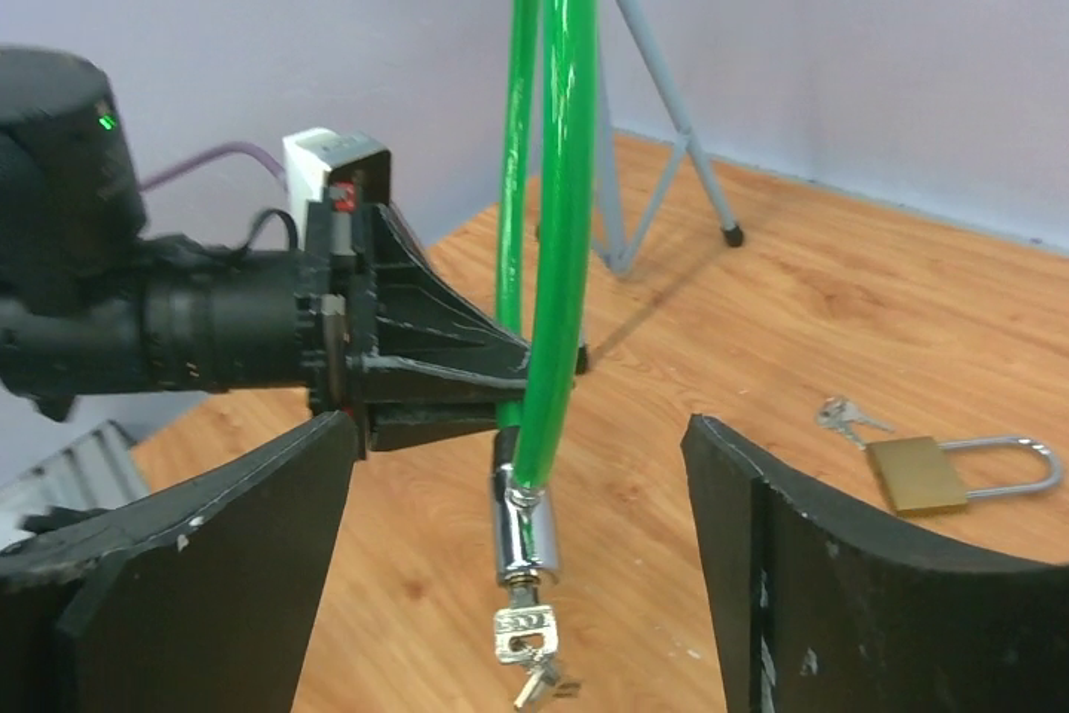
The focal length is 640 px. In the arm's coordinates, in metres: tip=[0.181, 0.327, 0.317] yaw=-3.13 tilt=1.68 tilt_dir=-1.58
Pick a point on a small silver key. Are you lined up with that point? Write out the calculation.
Small silver key: pixel (524, 635)
Going straight down, the gripper lands at: (565, 572)
Offset right in the picture ≈ -0.013 m
Offset up in the picture ≈ -0.017 m
Picture right, in the arm's axes = (cos(yaw), sin(yaw)) = (cos(-3.13), sin(-3.13)) = (-1.000, -0.012)
Picture up, in the arm's axes = (-sin(yaw), cos(yaw)) = (0.012, -1.000)
Move = offset right × picture right + offset up × picture up = -0.013 × (-1.000, -0.012) + (-0.017) × (0.012, -1.000) = (0.013, 0.017) m
New position = tip + move = (0.181, 0.327) + (0.013, 0.017) = (0.194, 0.344) m
Length of the move = √(0.013² + 0.017²) = 0.021 m
Lined up (within 0.02 m)? 0.021 ≥ 0.02, so no
